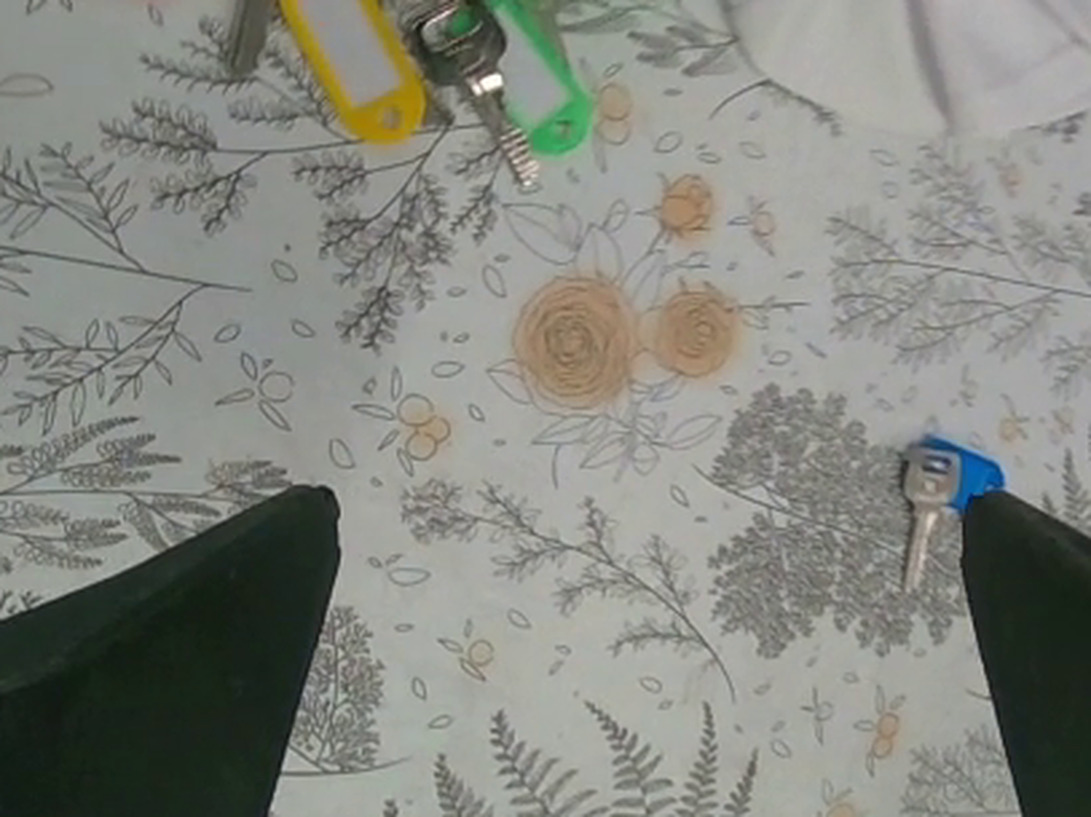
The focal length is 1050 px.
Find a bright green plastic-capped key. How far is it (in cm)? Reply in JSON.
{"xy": [545, 97], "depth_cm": 29.0}
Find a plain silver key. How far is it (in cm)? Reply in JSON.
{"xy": [934, 472], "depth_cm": 37.2}
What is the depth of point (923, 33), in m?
0.351
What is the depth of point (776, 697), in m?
0.348
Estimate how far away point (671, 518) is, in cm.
32.3
